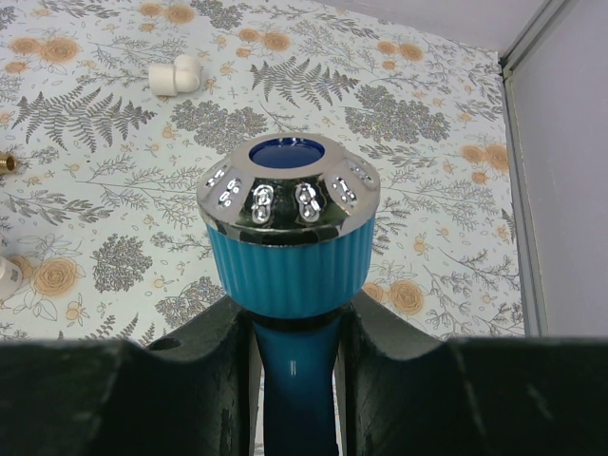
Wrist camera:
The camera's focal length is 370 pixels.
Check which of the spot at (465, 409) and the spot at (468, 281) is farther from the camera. The spot at (468, 281)
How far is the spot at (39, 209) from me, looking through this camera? About 38.7 cm
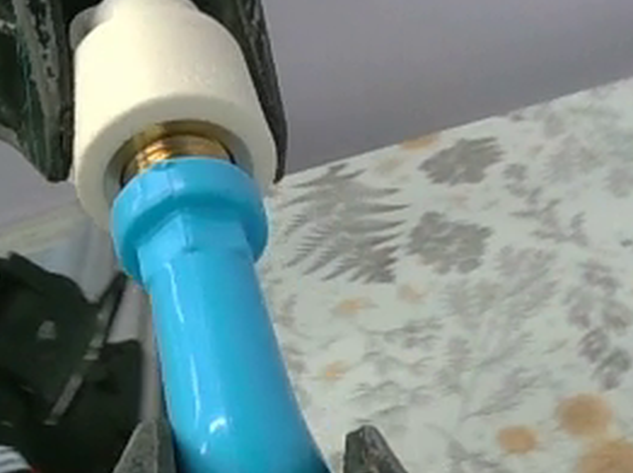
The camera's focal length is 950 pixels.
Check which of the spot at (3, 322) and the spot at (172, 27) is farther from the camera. The spot at (3, 322)
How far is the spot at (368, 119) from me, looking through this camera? About 82.5 cm
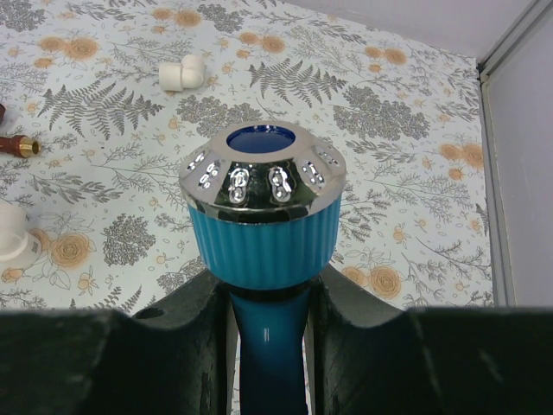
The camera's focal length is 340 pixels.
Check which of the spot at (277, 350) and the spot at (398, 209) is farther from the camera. The spot at (398, 209)
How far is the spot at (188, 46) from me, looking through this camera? About 52.7 cm
